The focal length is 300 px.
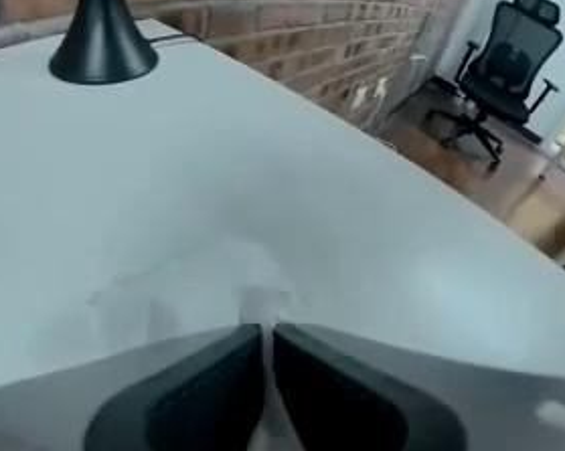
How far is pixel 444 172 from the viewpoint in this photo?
1786 millimetres

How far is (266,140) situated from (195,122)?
52mm

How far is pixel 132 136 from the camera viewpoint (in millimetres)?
173

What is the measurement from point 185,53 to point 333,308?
0.885 ft

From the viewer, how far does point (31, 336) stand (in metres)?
0.095

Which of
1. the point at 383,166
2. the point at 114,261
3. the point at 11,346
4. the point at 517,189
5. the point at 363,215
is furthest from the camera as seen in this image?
the point at 517,189

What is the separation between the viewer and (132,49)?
8.13 inches

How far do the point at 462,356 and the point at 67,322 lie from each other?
0.183 meters

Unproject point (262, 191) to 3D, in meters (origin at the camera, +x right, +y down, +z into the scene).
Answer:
(-0.011, -0.020, 0.175)

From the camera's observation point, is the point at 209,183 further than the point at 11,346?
Yes

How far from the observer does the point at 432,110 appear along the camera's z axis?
2.137 m

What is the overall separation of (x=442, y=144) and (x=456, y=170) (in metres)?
0.263

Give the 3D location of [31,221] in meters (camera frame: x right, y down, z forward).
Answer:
(-0.120, 0.002, 0.121)

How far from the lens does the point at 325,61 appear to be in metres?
0.762

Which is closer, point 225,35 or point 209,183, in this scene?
point 209,183

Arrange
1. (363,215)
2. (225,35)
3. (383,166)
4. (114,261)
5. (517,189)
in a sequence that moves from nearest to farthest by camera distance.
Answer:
1. (114,261)
2. (363,215)
3. (383,166)
4. (225,35)
5. (517,189)

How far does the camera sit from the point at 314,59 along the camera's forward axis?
0.716 metres

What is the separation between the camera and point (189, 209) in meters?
0.153

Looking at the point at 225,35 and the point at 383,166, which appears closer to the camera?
the point at 383,166

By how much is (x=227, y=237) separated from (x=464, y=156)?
2304 mm

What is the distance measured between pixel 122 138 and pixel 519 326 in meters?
0.270

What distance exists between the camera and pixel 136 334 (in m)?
0.115

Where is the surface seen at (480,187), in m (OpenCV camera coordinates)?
(1.286, -0.213, 1.808)
